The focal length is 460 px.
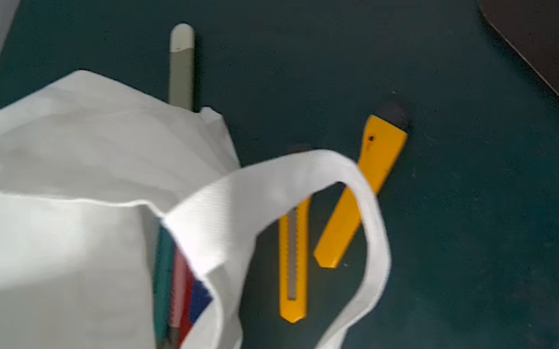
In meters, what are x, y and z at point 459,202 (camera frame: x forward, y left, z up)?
(0.407, -0.159, -0.021)

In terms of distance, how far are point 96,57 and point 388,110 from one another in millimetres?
390

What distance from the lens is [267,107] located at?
496 mm

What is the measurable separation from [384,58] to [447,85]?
2.64 inches

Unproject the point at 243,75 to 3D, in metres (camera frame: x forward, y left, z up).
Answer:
(0.515, 0.039, 0.105)

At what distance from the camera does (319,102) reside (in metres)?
0.473

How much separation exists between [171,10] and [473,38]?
0.359 meters

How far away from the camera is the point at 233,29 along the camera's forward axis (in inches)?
20.94

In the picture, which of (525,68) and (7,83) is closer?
(525,68)

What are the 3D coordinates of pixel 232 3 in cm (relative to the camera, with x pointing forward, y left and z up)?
(54.1, 5.5, 19.2)

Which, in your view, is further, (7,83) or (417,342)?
(7,83)

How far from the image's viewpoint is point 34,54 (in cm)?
64.9

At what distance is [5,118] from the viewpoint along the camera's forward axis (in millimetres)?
252

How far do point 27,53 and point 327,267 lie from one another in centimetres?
51.3

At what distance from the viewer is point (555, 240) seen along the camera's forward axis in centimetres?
37.5

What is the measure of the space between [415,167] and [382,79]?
0.292 ft

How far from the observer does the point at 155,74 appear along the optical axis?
0.562 m

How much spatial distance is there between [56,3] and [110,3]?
98mm

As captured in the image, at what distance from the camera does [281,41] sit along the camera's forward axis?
1.657 ft

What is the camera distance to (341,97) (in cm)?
46.5
